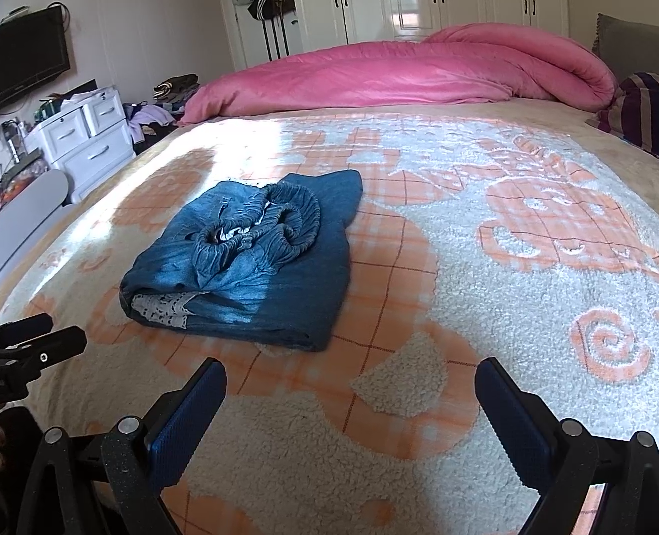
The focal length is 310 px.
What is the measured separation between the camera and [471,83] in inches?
28.05

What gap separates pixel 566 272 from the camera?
206mm

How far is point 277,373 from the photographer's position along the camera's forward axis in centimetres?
19.1

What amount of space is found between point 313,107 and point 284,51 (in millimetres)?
2716

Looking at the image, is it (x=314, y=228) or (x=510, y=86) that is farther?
(x=510, y=86)

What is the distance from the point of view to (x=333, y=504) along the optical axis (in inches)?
4.80

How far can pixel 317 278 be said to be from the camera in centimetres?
24.0

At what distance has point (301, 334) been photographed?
0.647ft

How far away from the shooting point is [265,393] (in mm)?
180

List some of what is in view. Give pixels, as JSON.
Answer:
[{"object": "black wall-mounted television", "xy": [10, 75]}]

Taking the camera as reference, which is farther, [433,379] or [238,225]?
[238,225]

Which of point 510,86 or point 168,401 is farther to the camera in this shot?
point 510,86

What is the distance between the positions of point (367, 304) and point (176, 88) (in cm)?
245.8

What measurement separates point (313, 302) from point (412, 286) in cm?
7.6

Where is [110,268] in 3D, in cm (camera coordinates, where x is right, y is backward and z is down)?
(-28.5, -32.7, -0.1)

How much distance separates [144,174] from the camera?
603 mm

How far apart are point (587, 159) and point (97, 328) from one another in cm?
74.1

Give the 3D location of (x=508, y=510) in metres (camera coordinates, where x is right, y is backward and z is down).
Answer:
(0.087, -0.097, 0.121)
